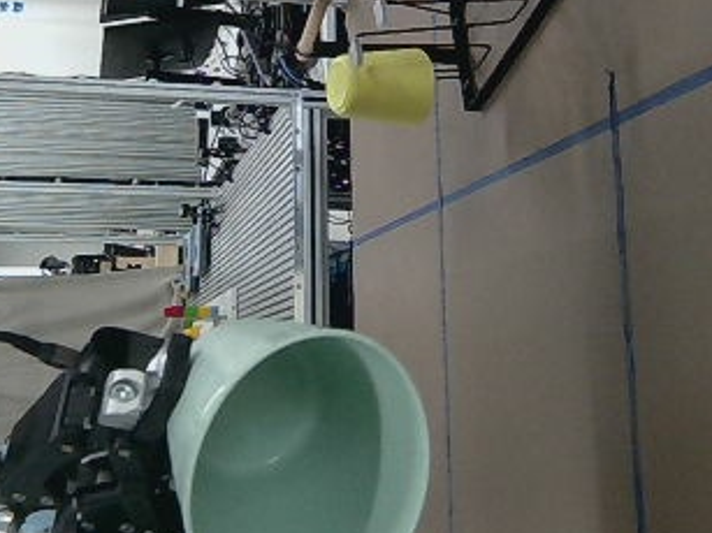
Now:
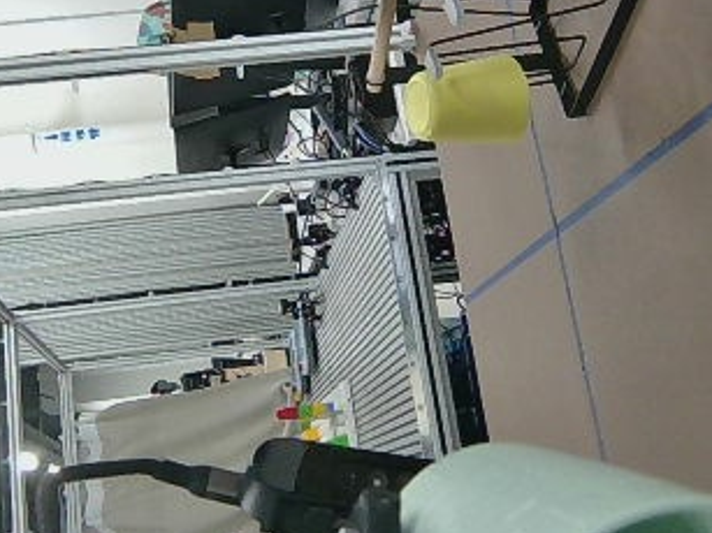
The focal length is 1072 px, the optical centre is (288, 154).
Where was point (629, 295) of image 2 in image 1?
[489, 271]
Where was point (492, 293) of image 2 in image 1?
[378, 241]
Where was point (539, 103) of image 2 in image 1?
[444, 93]
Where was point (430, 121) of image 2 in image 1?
[346, 100]
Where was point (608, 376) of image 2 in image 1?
[462, 334]
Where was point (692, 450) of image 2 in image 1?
[516, 408]
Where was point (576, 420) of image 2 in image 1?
[429, 366]
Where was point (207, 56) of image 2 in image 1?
out of view
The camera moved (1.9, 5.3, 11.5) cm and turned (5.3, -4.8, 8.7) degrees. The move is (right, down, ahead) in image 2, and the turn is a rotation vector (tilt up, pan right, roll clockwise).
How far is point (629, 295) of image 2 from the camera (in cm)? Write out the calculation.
Match in image 1: (489, 271)
Lens distortion: small
Corrected for the turn = (489, 271) rotated by (-5.3, 4.8, -8.7) degrees = (610, 336)
Disparity in y = 336 − 295 = 41 px
Pixels from centre = 336 − 154 = 182 px
Depth = (focal length × move down − pixels from centre × move ahead) / disparity = (1072 × 5.3 − 182 × 11.5) / 41 = (5681.6 − 2093) / 41 = 3588.6 / 41 = 87.5 cm
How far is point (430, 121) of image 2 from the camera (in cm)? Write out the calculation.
Match in image 1: (346, 100)
Lens distortion: small
Corrected for the turn = (346, 100) rotated by (-5.3, 4.8, -8.7) degrees = (435, 184)
Disparity in y = 184 − 121 = 63 px
Pixels from centre = 184 − 154 = 30 px
Depth = (focal length × move down − pixels from centre × move ahead) / disparity = (1072 × 5.3 − 30 × 11.5) / 63 = (5681.6 − 345) / 63 = 5336.6 / 63 = 84.7 cm
